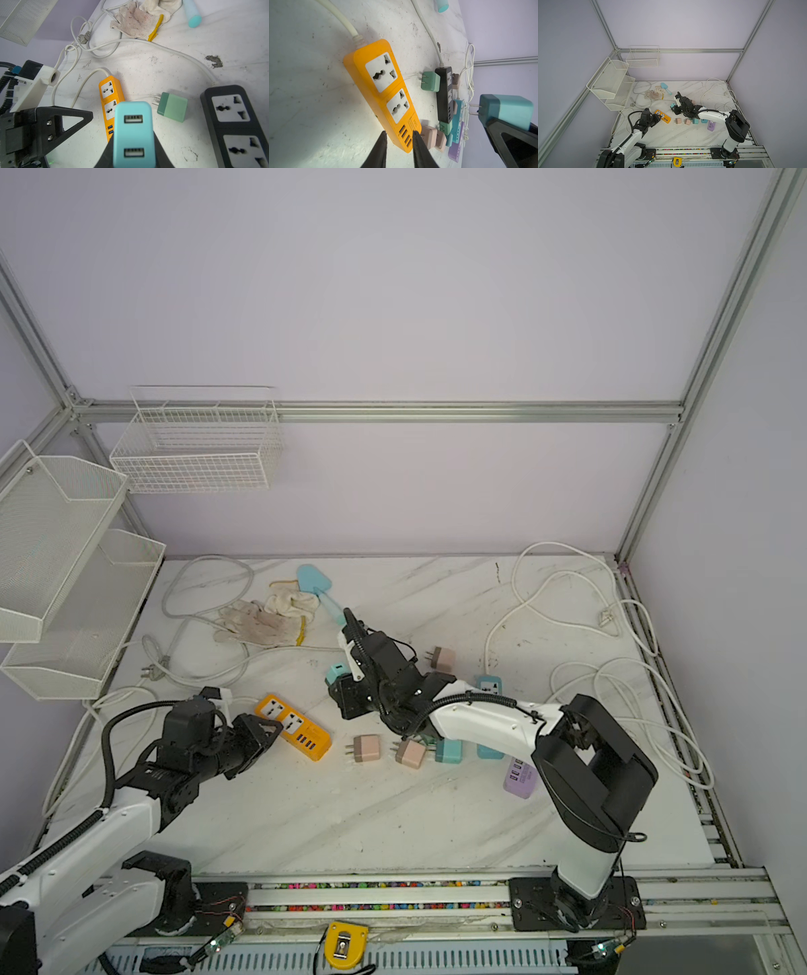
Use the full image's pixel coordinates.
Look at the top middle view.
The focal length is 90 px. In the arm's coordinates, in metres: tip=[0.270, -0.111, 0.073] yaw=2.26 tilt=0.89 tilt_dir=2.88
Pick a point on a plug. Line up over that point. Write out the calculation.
Plug: at (507, 110)
Where the gripper would land: (371, 120)
Error right in the image ≈ 0.113 m
Error up in the image ≈ 0.017 m
Image right, in the arm's axes = (cos(yaw), sin(yaw)) = (cos(2.26), sin(2.26)) = (-0.636, 0.772)
Image up, in the arm's axes = (-sin(yaw), cos(yaw)) = (-0.772, -0.636)
Move = error right × image right + error up × image up = 0.113 × (-0.636, 0.772) + 0.017 × (-0.772, -0.636) = (-0.085, 0.076) m
Target = tip + move = (0.270, -0.111) + (-0.085, 0.076) = (0.185, -0.035) m
Distance to move = √((-0.085)² + 0.076²) = 0.114 m
Lined up before the move (within 0.02 m)? 0.114 ≥ 0.02, so no
